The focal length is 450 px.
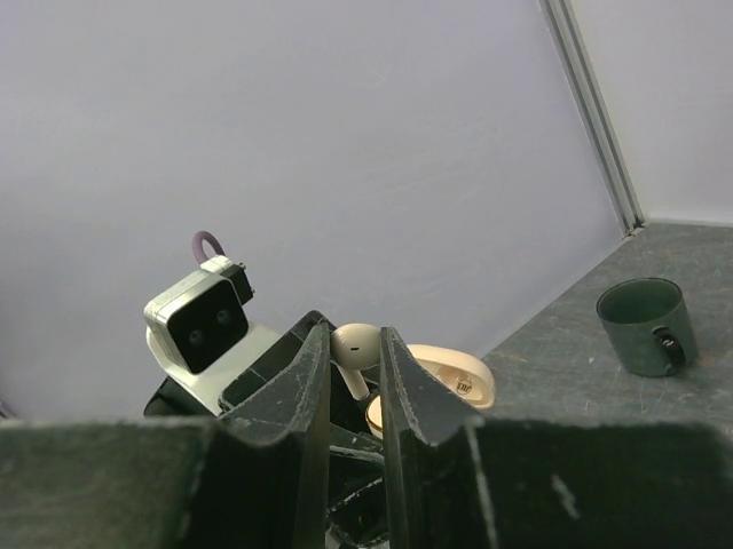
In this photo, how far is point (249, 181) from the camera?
2.062ft

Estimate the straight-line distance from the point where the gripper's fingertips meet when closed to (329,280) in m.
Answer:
0.549

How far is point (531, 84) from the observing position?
75.2cm

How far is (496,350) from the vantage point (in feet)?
2.372

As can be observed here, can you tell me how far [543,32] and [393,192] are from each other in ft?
1.237

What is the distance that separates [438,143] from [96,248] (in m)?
0.517

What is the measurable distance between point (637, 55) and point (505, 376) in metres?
0.535

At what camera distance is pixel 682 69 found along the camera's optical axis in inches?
25.23

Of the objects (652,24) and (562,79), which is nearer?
(652,24)

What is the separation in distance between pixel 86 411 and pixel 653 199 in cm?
98.5

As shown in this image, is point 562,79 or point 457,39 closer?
point 457,39

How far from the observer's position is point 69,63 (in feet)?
1.743

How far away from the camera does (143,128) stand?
571mm

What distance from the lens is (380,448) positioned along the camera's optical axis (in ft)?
0.621

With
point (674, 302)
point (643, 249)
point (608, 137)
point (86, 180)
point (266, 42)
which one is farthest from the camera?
point (608, 137)

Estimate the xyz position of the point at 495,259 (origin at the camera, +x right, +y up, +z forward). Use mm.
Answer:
(231, 29, 790)

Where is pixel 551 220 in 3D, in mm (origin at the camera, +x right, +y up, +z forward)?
(342, 101, 816)

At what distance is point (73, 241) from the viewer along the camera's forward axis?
56.8cm

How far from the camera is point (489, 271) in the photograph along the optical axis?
791 millimetres

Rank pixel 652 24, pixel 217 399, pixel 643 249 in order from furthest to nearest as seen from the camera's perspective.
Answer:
pixel 643 249
pixel 652 24
pixel 217 399

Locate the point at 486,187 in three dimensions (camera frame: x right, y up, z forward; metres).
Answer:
(0.206, 0.150, 0.758)

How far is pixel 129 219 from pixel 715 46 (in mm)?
809

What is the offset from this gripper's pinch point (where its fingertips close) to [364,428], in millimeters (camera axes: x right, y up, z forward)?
(2, -60, 86)

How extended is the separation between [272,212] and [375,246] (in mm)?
170

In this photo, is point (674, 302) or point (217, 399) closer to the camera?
point (217, 399)

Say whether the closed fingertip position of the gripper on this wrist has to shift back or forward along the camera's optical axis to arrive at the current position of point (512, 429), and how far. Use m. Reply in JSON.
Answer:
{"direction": "back", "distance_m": 0.115}

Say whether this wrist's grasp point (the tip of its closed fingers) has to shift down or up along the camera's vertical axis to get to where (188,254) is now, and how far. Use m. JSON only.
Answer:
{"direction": "up", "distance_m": 0.050}
